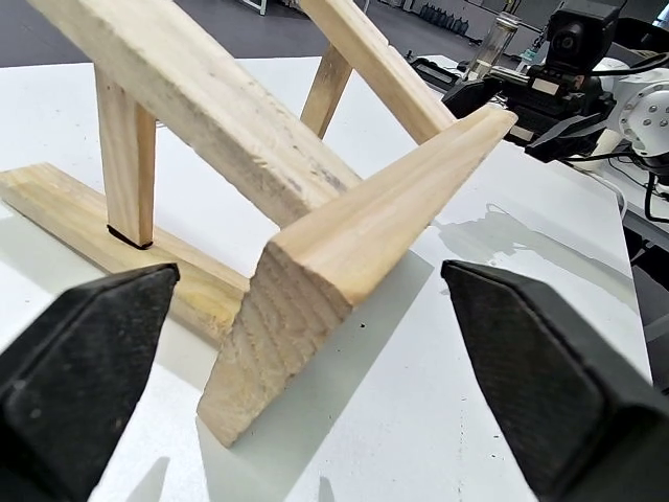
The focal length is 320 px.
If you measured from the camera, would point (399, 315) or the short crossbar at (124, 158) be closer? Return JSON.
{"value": "short crossbar at (124, 158)"}
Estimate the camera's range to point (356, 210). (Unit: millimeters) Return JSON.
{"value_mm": 96}
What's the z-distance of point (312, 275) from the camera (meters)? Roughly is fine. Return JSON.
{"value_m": 0.07}
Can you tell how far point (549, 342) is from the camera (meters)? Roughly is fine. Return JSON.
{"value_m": 0.06}
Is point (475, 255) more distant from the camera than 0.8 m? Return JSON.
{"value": false}
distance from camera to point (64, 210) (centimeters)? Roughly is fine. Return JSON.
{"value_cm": 20}
